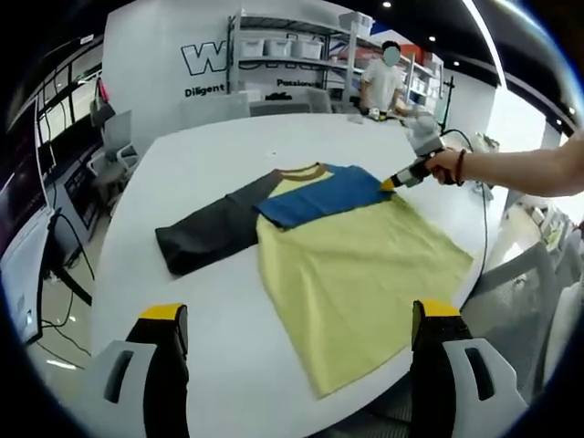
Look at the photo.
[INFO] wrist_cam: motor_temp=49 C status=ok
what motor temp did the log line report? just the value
49 C
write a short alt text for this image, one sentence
A long-sleeved shirt with a yellow body lies on a white table in front of a gripper, with a person's arm reaching in from the right.
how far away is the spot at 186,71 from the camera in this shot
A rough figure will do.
That's 5 feet.
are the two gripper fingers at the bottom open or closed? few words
Open, wide apart
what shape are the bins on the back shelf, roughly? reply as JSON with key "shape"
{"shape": "rectangular"}
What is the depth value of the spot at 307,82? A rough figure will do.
The depth is 8 feet.
